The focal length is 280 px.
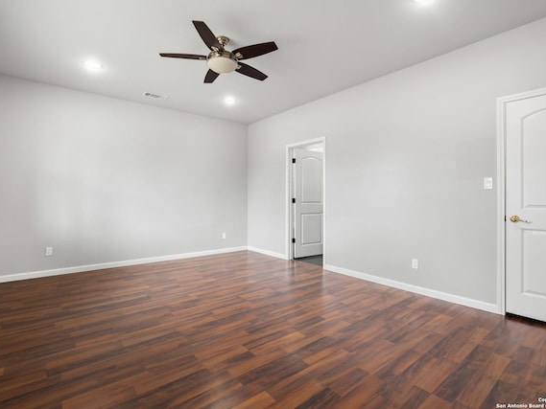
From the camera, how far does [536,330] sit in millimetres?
2430

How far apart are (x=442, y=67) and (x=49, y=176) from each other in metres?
5.42

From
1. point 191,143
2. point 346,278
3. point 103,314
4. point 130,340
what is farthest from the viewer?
point 191,143

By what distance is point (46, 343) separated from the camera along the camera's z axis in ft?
7.21

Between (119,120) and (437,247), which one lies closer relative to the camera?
(437,247)

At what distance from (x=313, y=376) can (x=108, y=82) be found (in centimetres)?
445

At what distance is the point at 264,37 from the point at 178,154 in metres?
3.08

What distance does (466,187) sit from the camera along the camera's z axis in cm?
301

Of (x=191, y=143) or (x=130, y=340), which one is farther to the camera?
(x=191, y=143)

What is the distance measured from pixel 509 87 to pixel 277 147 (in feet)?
11.7

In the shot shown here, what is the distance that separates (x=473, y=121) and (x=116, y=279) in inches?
191

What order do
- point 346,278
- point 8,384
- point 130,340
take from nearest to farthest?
1. point 8,384
2. point 130,340
3. point 346,278

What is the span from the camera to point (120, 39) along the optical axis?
2.93 meters

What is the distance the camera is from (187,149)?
5437 millimetres

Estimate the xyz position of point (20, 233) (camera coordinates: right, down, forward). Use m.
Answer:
(-3.53, 0.40, 3.91)

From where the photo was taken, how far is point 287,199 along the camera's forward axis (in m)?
5.38

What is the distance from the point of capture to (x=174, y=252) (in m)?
5.29

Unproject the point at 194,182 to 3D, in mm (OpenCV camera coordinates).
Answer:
(-1550, -434, 5527)

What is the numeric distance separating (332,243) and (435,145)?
6.56ft

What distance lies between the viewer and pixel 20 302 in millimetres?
3073

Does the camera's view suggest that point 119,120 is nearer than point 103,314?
No

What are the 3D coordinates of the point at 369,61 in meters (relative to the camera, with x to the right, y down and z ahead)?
(1.17, -1.72, 3.39)

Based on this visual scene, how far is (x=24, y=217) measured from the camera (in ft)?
12.9
